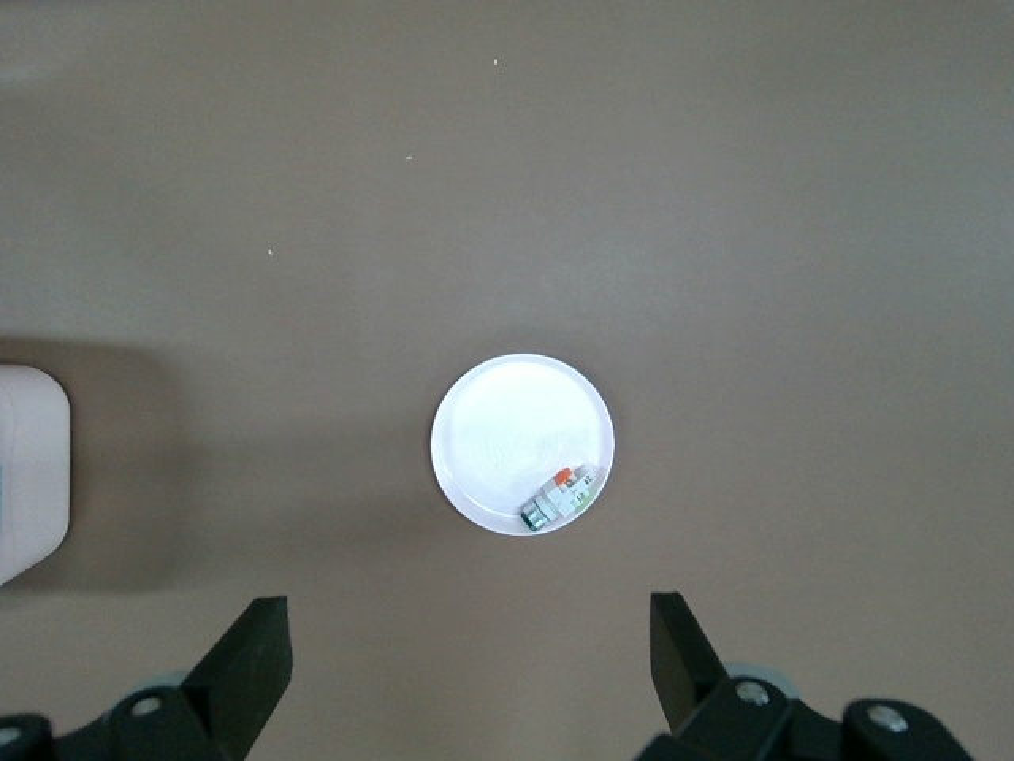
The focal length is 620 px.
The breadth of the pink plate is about 185 mm.
